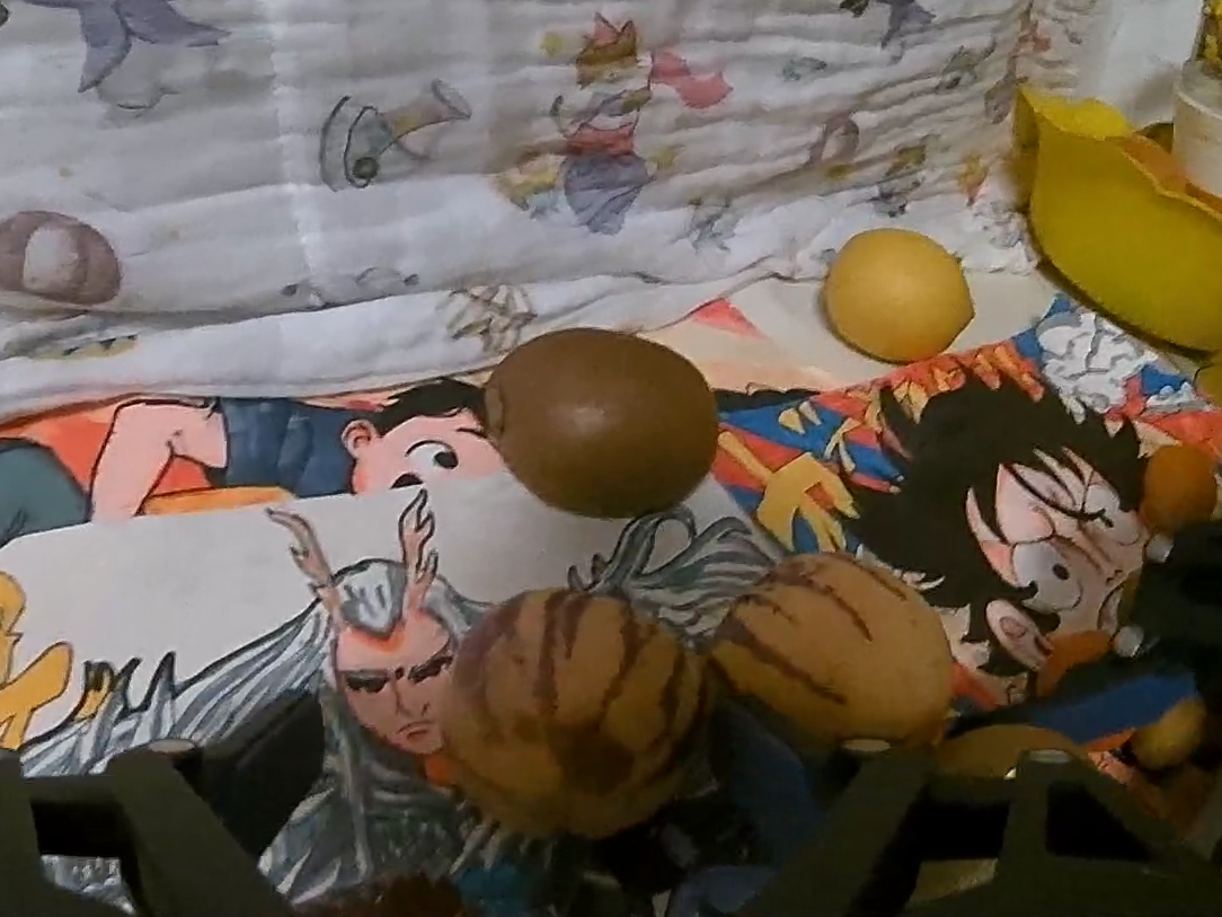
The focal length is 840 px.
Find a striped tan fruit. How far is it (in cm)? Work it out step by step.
Location: (579, 719)
Opposite edges: (451, 689), (694, 742)
Size in the image = √((694 - 451)² + (742 - 689)²) = 249 px
Real size ≈ 4.5 cm
Distance = focal length × real size / size in the image = 840 × 4.5 / 249 = 15.2 cm
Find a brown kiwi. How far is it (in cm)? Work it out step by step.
Location: (602, 417)
Opposite edges: (482, 410), (717, 437)
Size in the image = √((717 - 482)² + (437 - 410)²) = 237 px
Real size ≈ 6.6 cm
Distance = focal length × real size / size in the image = 840 × 6.6 / 237 = 23.4 cm
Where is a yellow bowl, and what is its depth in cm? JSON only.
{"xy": [1154, 248], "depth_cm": 33.7}
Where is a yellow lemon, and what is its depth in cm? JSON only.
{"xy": [895, 293], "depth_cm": 29.9}
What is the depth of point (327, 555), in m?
0.21
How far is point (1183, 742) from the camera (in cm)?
17.1
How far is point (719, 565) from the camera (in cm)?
22.6
